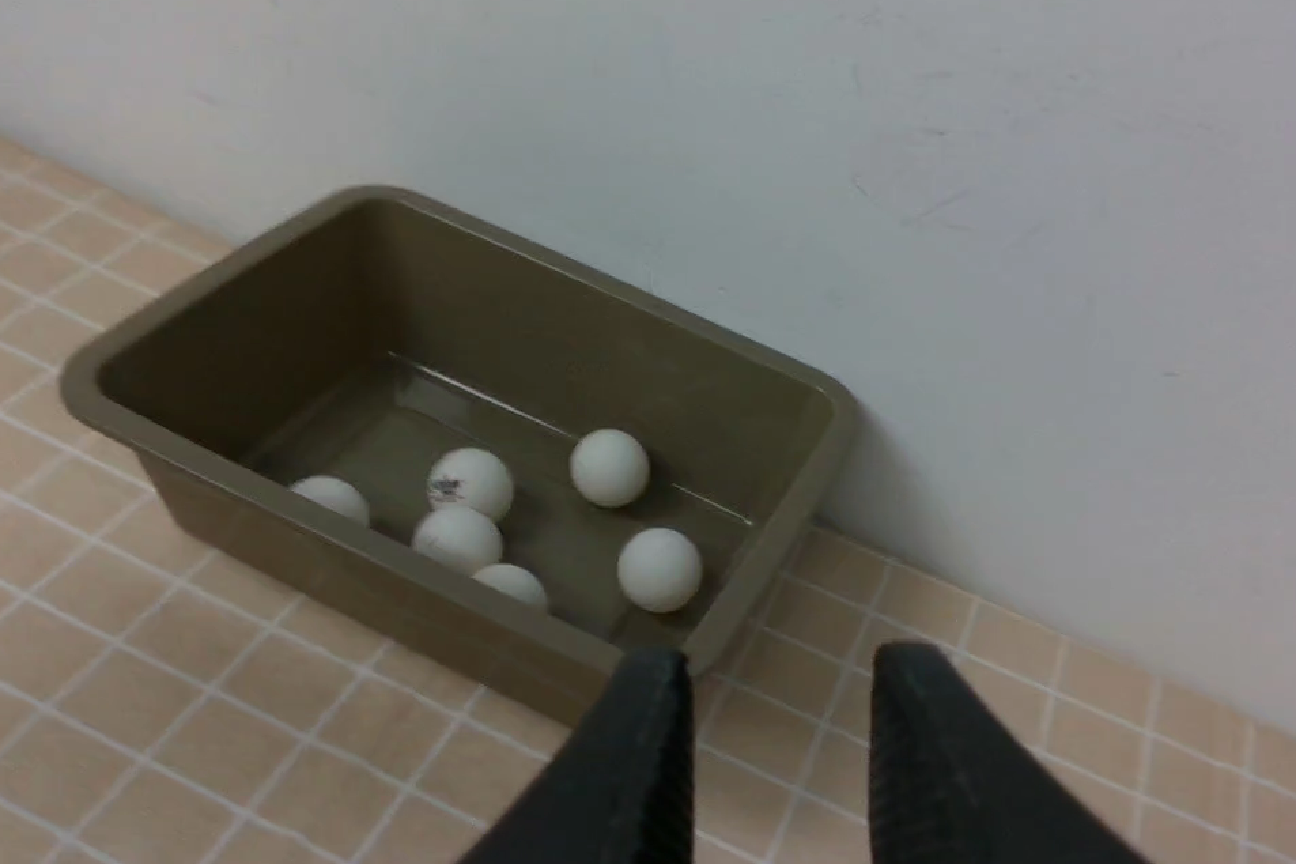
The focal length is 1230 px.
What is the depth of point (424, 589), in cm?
46.9
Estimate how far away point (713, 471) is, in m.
0.66
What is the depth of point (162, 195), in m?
0.77
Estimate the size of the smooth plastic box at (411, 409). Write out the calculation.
Actual span: about 30.6 cm
Edge pixels: (171, 291), (768, 585)
Span in the image = sqrt((768 - 171)^2 + (585 - 291)^2) = 665 px
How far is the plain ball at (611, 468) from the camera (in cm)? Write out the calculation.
Actual span: about 4.0 cm
Edge pixels: (570, 468), (649, 468)
Span in the image = 649 - 570 = 79 px
Distance from the camera = focal length * actual span / span in the image = 1230 * 4.0 / 79 = 62.3 cm
